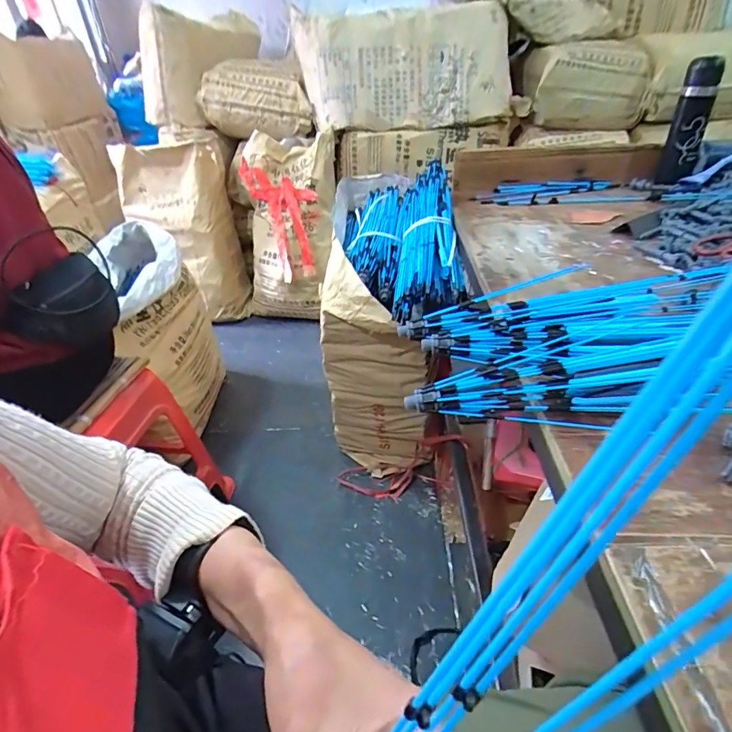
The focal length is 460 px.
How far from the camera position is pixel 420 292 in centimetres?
90.8

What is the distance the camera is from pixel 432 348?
1.743 ft

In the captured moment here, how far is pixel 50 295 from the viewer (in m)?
0.816

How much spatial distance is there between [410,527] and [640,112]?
6.527ft

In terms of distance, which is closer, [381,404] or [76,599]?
[76,599]

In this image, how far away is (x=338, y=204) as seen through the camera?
1.232m

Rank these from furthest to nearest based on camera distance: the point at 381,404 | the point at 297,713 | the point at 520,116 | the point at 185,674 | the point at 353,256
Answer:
1. the point at 520,116
2. the point at 381,404
3. the point at 353,256
4. the point at 185,674
5. the point at 297,713

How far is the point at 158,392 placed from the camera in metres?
1.131

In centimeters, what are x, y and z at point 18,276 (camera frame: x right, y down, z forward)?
(-58.7, -15.2, 77.8)

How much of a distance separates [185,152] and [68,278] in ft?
4.620

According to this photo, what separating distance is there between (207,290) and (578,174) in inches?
67.44

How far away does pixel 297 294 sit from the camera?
7.201ft

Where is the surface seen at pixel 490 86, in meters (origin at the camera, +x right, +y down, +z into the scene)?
(0.510, -1.146, 1.883)

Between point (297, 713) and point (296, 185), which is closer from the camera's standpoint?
point (297, 713)

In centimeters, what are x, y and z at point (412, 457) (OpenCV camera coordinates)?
(14.6, 28.9, 145.1)

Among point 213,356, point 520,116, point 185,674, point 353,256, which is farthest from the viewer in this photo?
point 520,116

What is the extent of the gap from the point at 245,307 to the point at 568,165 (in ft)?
5.581

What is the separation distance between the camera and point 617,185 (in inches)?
43.26

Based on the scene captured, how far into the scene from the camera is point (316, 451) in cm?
158.1

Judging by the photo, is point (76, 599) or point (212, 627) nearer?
point (76, 599)

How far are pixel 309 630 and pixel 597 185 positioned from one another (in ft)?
3.839

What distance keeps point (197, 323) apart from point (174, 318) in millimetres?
143

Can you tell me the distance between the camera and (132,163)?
2.040 metres
